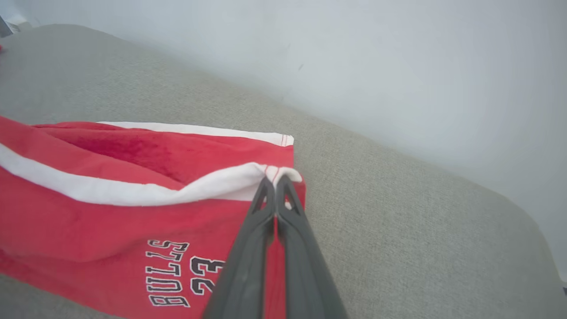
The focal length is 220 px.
<question>between the spot at (455, 71) and the shorts @ (111, 221) which is further from camera</question>
<answer>the spot at (455, 71)</answer>
<question>What's the camera's distance to the spot at (494, 189)? (in centimeters) Roughly is fine.</question>
<answer>It's about 48 cm away.</answer>
<question>How far does the camera sit from the spot at (299, 38)? (in centimeters) Roughly is fine.</question>
<answer>It's about 43 cm away.</answer>
<question>Give me the range from the camera to the spot at (347, 238). (in centimeters) Roughly is fine.</question>
<answer>Depth: 24 cm.</answer>
<question>Depth reading at the spot at (236, 68)? (in centimeters) Roughly is fine.</question>
<answer>Around 54 cm.</answer>
<question>The spot at (464, 165) vs the spot at (91, 76): how much deeper into the scene is the first? (in centimeters) Roughly is fine.</question>
<answer>The spot at (464, 165) is farther by 14 cm.</answer>
<question>Find the distance between the spot at (455, 71) and the shorts @ (111, 221). (in centimeters) Roughly is fine.</question>
<answer>Roughly 52 cm in a straight line.</answer>
